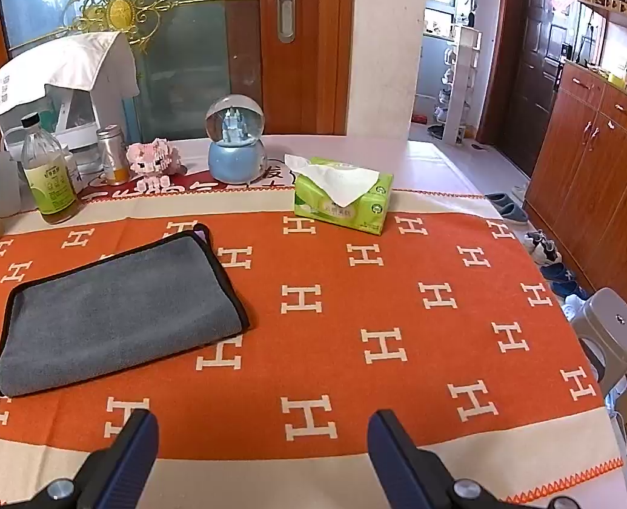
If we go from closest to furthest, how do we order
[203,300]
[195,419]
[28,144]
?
[195,419]
[203,300]
[28,144]

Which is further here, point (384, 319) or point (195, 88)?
point (195, 88)

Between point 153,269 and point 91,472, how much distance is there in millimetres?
395

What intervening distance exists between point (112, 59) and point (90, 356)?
0.603 meters

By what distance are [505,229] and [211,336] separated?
1.706 feet

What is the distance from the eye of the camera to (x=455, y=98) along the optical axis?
109.81 inches

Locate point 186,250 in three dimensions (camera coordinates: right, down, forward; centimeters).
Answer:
(-16.4, -0.7, 46.1)

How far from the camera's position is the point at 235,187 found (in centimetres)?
62.2

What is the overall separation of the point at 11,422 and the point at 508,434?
525 mm

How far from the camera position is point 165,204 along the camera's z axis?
0.574 meters

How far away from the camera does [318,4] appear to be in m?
0.658

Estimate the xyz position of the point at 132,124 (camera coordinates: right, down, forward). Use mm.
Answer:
(-409, -324, 762)

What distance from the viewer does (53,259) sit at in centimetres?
46.0

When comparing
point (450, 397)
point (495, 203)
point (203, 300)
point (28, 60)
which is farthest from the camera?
point (495, 203)

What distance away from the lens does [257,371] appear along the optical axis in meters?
0.350

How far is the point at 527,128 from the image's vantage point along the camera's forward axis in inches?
102.16

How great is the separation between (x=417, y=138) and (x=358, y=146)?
2366 millimetres

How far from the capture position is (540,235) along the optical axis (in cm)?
184.0

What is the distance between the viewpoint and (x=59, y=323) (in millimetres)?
355

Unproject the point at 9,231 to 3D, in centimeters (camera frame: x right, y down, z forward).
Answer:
(-54.8, -6.9, 51.4)

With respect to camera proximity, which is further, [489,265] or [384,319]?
[489,265]

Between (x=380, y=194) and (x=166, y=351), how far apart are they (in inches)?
13.52

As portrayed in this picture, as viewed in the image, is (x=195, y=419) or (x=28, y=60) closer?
(x=195, y=419)
